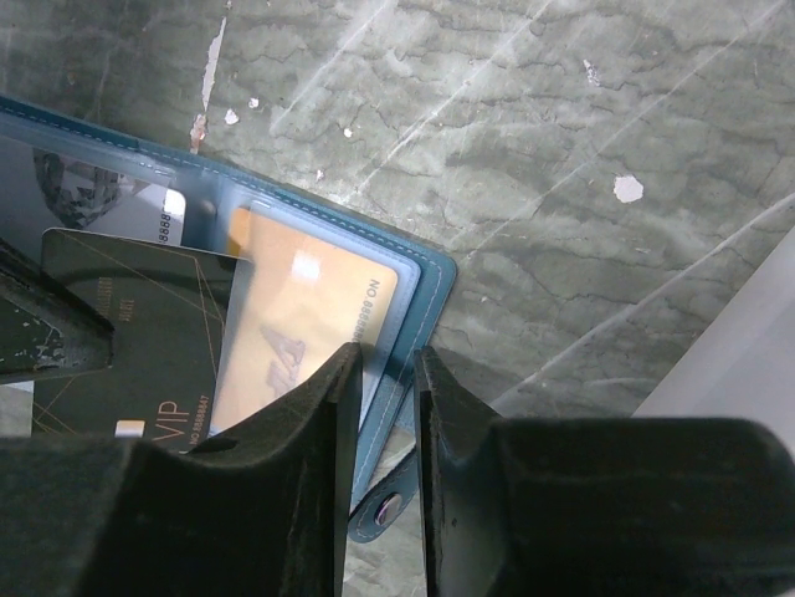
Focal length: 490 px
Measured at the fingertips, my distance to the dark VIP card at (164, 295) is 7.2cm.
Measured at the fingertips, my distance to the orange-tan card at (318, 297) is 2.8cm.
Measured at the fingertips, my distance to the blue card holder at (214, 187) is 7.3cm.
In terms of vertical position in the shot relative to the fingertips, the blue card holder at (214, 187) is further up.
